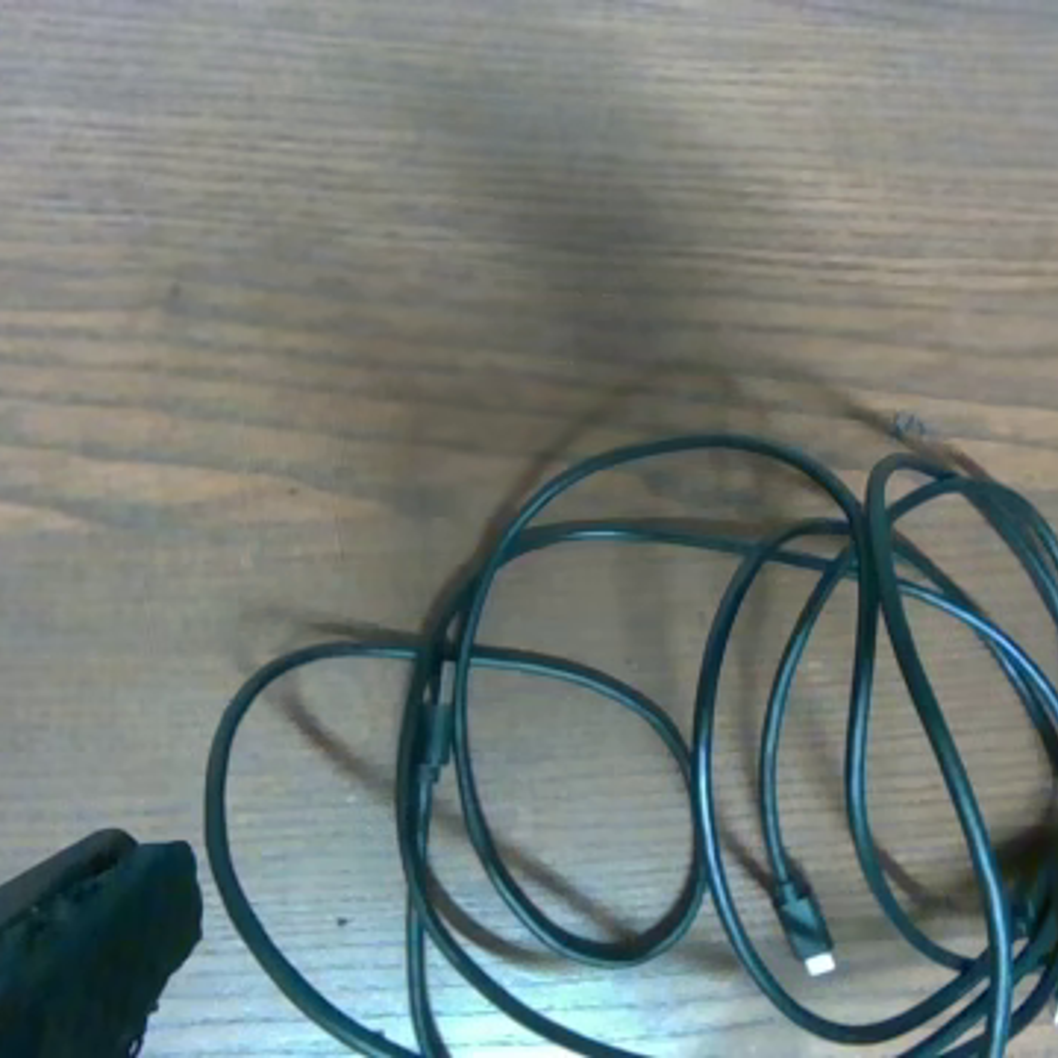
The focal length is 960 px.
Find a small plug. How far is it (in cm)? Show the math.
Pixel: (800, 912)
Edges: (788, 884), (821, 975)
Apparent size = √((821 − 788)² + (975 − 884)²) = 97 px
True size ≈ 2.7 cm
Depth = focal length × true size ÷ apparent size = 960 × 2.7 ÷ 97 = 26.7 cm
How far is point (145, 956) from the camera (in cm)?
9.4
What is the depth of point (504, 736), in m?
0.281
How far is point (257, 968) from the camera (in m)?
0.257
